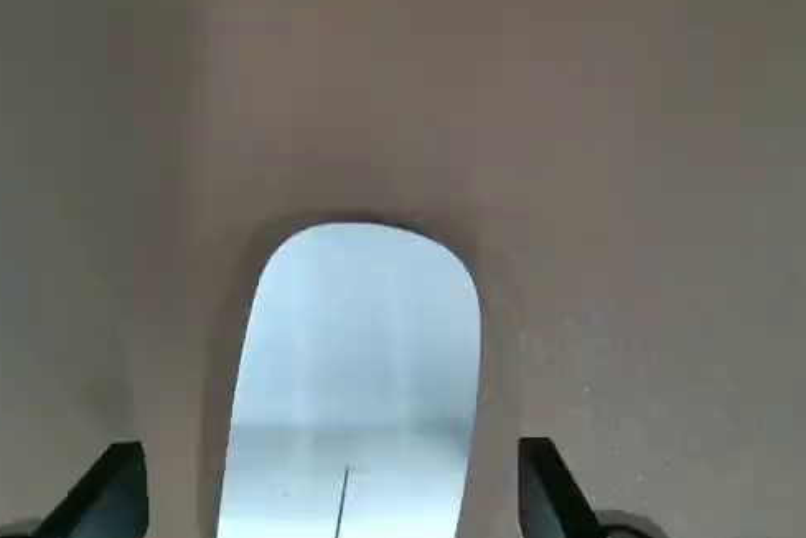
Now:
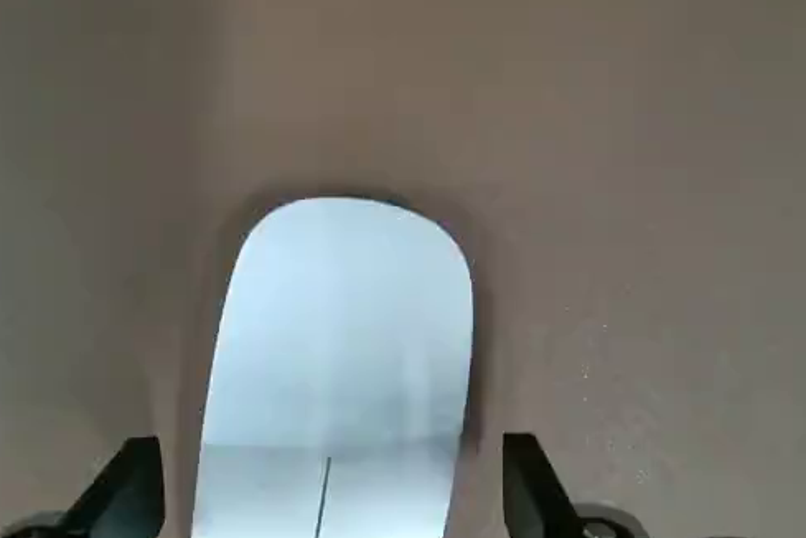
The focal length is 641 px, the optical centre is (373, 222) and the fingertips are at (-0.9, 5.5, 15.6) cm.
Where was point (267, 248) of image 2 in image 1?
[287, 273]
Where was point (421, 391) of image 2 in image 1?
[432, 404]
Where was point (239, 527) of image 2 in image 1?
[262, 522]
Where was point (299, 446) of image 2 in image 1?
[318, 455]
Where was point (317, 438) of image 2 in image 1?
[336, 448]
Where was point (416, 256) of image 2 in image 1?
[426, 278]
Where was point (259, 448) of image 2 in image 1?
[281, 454]
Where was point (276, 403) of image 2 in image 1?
[296, 415]
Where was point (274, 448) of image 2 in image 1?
[295, 454]
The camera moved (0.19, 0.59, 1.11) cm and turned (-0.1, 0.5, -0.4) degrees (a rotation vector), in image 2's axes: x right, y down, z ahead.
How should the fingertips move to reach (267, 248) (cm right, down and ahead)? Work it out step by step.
In image 1: (287, 273)
Lens distortion: small
Corrected for the turn = (287, 273) rotated by (0.1, -0.5, 0.4) degrees = (281, 271)
Parallax in y = 271 - 248 = 23 px
Pixels from centre = 271 - 222 = 49 px
Depth = (focal length · move down - pixels from centre · move ahead) / parallax = (641 · 0.59 - 49 · 1.11) / 23 = (378.19 - 54.39) / 23 = 323.8 / 23 = 14.1 cm
Right of the camera = (x - centre x) · depth / focal length = (267 - 373) · 14.1 / 641 = -2.3 cm
Down from the camera = (y - centre y) · depth / focal length = (248 - 222) · 14.1 / 641 = 0.6 cm
Offset = (right, down, depth) - fingertips = (-2.3, 0.6, 14.1) - (-0.9, 5.5, 15.6) = (-1.4, -4.9, -1.5) cm
Would the fingertips close on that exact spot? no
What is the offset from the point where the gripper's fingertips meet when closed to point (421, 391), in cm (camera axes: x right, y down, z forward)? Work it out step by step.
In image 1: (432, 404)
Lens distortion: small
Corrected for the turn = (432, 404) rotated by (0.1, -0.5, 0.4) degrees = (425, 403)
Parallax in y = 403 - 391 = 12 px
Pixels from centre = 403 - 222 = 181 px
Depth = (focal length · move down - pixels from centre · move ahead) / parallax = (641 · 0.59 - 181 · 1.11) / 12 = (378.19 - 200.91) / 12 = 177.28 / 12 = 14.8 cm
Right of the camera = (x - centre x) · depth / focal length = (421 - 373) · 14.8 / 641 = 1.1 cm
Down from the camera = (y - centre y) · depth / focal length = (391 - 222) · 14.8 / 641 = 3.9 cm
Offset = (right, down, depth) - fingertips = (1.1, 3.9, 14.8) - (-0.9, 5.5, 15.6) = (2.0, -1.6, -0.8) cm
Would the fingertips close on that exact spot? maybe
